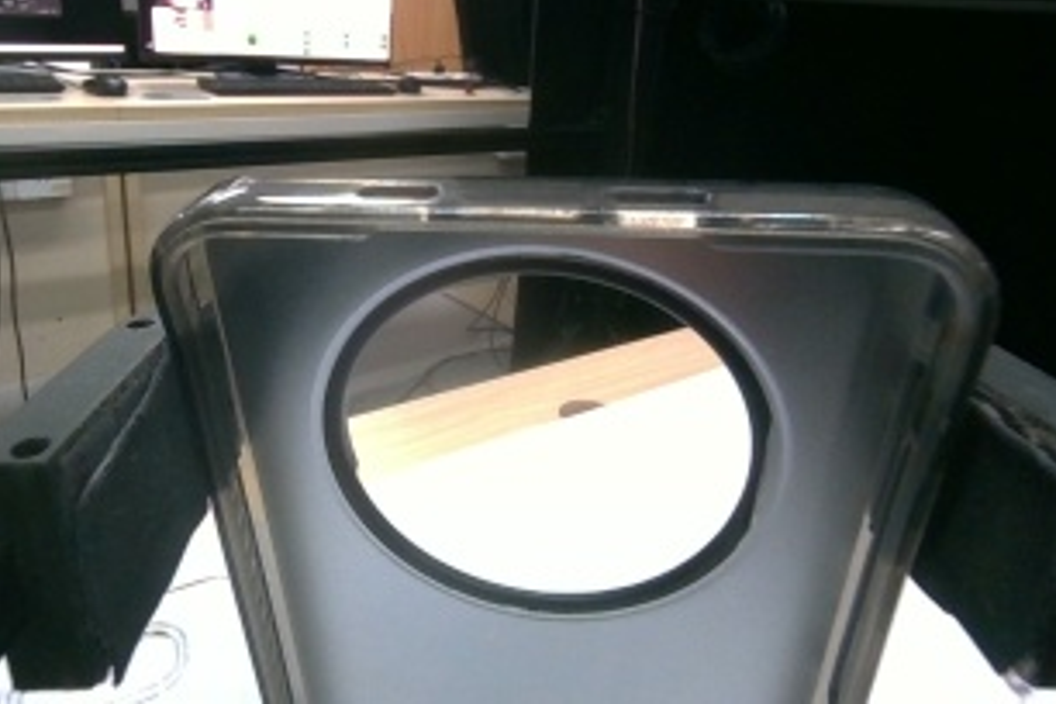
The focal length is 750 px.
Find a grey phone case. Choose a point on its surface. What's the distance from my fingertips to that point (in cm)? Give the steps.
Where the fingertips would meet: pixel (521, 332), depth ≈ 11.2 cm
Grey phone case: pixel (826, 281), depth ≈ 6.9 cm
Forward = object depth - fingertip depth = 6.9 - 11.2 = -4.3 cm
Right of the fingertips ≈ 2.4 cm
Down from the fingertips ≈ -0.7 cm
Distance = √(forward² + right² + down²) = √((-4.3)² + 2.4² + (-0.7)²) = 5.0 cm
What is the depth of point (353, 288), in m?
0.07
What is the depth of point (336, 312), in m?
0.08
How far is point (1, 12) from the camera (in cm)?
144.1
